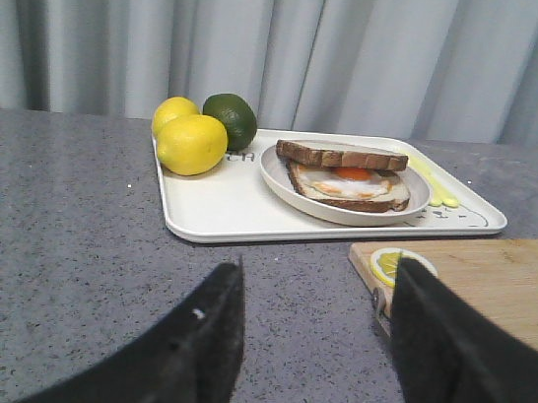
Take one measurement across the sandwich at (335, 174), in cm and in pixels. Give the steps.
Actual size ≈ 13.8 cm
Endpoints: (287, 168), (404, 184)
Size in the image = √((404 - 287)² + (184 - 168)²) = 118 px
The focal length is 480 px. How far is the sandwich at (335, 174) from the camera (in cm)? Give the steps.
Distance from the camera = focal length · actual size / size in the image = 480 · 13.8 / 118 = 56.1 cm
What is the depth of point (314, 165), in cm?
49.6
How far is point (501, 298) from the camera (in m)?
0.403
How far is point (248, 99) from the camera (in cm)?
70.2
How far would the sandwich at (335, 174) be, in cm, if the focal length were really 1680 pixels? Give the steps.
Distance from the camera = focal length · actual size / size in the image = 1680 · 13.8 / 118 = 196.5 cm
